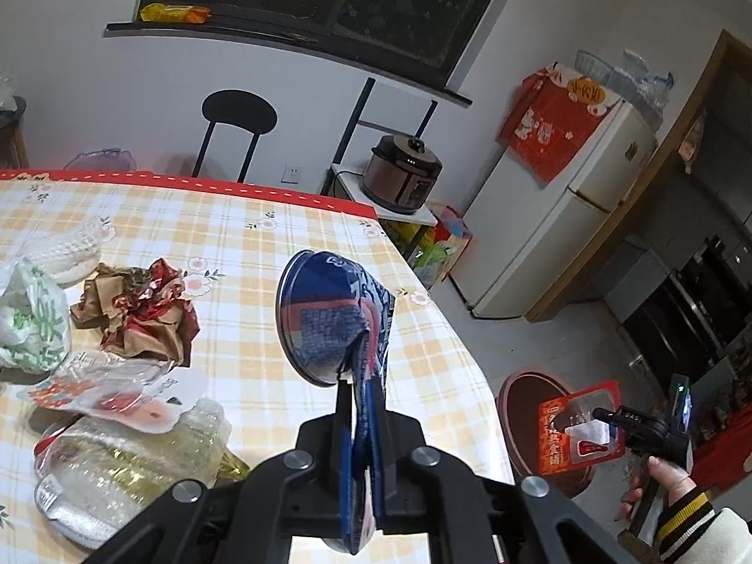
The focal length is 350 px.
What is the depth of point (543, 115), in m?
1.30
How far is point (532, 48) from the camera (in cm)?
123.0
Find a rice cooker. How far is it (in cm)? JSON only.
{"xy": [401, 174], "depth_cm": 122.1}
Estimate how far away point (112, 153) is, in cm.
101.8
